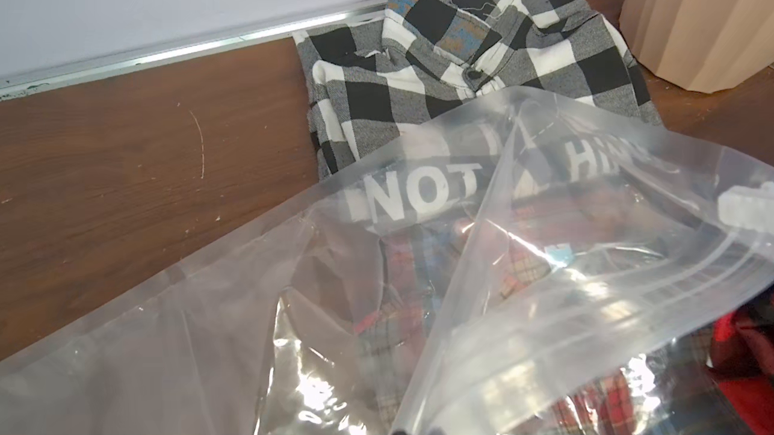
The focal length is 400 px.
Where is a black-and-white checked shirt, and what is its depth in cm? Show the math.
Location: (458, 44)
Edge pixels: (307, 86), (621, 36)
Size in the image = √((621 - 307)² + (86 - 36)²) = 318 px
Actual size ≈ 29.1 cm
Depth = focal length × actual size / size in the image = 400 × 29.1 / 318 = 36.6 cm
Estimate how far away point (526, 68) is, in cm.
38.5
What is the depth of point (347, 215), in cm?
32.1
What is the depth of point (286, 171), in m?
0.353
